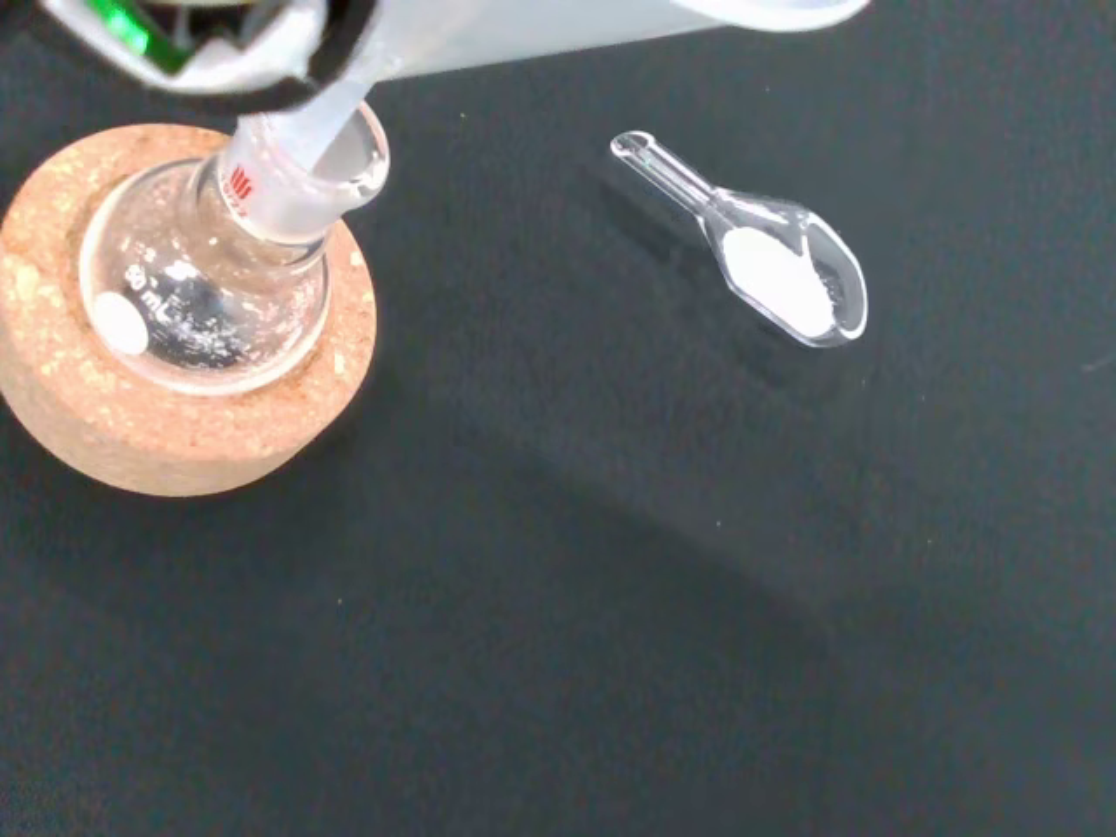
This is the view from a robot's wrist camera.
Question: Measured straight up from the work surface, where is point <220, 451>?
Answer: Approx. 1.2 in

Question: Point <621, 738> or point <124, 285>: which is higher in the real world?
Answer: Point <124, 285>

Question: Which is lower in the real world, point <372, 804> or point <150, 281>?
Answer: Point <372, 804>

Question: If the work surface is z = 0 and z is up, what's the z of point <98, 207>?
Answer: Approx. 1.2 in

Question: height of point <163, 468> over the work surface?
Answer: Approx. 0.8 in

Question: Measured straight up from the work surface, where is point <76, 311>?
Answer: Approx. 1.1 in

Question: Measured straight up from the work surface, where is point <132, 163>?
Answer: Approx. 1.2 in

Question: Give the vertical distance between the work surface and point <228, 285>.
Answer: Approx. 1.9 in

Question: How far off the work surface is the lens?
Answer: Approx. 9.6 in

